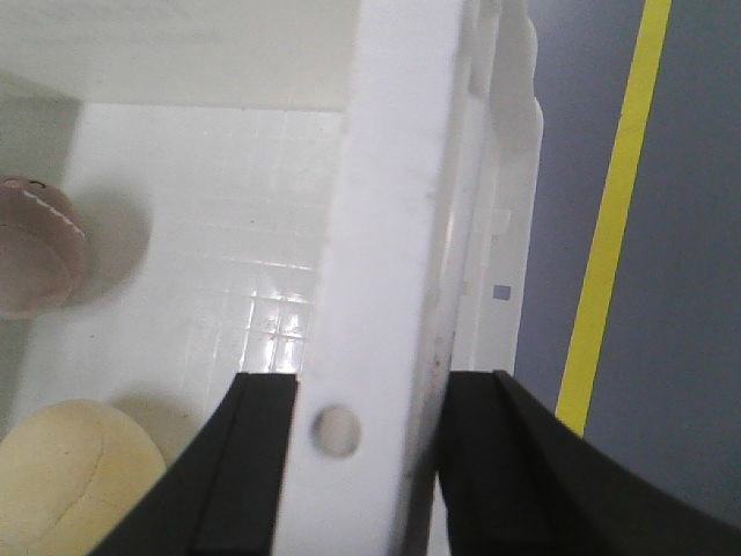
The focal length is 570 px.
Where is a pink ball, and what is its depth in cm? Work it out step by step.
Location: (42, 236)
Opposite edges: (43, 183), (43, 311)
Apparent size = 311 - 183 = 128 px
Actual size ≈ 7.5 cm
Distance = focal length × actual size / apparent size = 570 × 7.5 / 128 = 33.4 cm
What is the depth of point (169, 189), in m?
0.360
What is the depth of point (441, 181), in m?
0.079
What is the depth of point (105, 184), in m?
0.371
